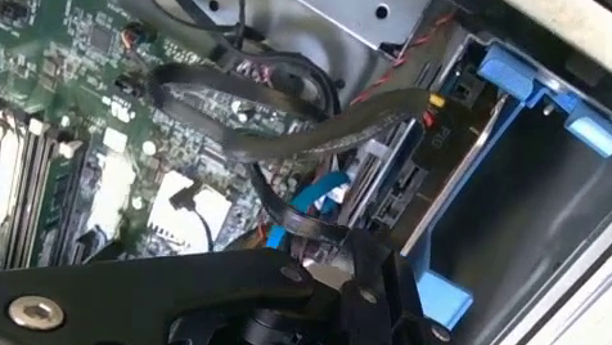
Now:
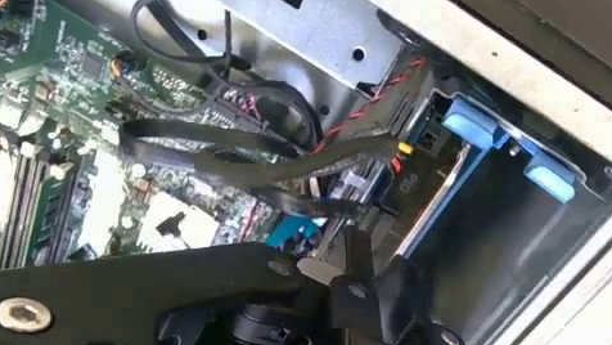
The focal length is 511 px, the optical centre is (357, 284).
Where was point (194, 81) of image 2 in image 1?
[206, 54]
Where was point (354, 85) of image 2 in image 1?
[376, 46]
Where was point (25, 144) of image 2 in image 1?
[33, 121]
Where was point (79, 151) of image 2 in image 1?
[87, 129]
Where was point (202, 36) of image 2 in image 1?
[214, 7]
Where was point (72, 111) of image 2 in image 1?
[81, 87]
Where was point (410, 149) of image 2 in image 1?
[442, 102]
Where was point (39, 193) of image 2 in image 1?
[47, 173]
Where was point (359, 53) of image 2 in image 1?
[382, 11]
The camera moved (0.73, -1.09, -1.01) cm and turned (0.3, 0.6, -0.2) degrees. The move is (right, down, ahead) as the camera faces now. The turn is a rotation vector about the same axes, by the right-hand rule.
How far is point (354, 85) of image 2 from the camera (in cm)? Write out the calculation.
Same point in image 1: (376, 46)
Lens distortion: small
With the camera's turn undone = (376, 46) rotated by (-0.3, -0.6, 0.2) degrees = (371, 49)
Shift in y = 49 - 85 = -36 px
Pixels from centre = 49 - 284 = -235 px
Depth = (focal length × move down - pixels from centre × move ahead) / shift = (511 × (-1.09) - (-235) × (-1.01)) / (-36) = (-556.99 - 237.35) / (-36) = -794.34 / (-36) = 22.1 cm
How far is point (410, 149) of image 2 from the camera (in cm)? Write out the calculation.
Same point in image 1: (442, 102)
Lens distortion: small
With the camera's turn undone = (442, 102) rotated by (-0.3, -0.6, 0.2) degrees = (437, 106)
Shift in y = 106 - 149 = -43 px
Pixels from centre = 106 - 284 = -178 px
Depth = (focal length × move down - pixels from centre × move ahead) / shift = (511 × (-1.09) - (-178) × (-1.01)) / (-43) = (-556.99 - 179.78) / (-43) = -736.77 / (-43) = 17.1 cm
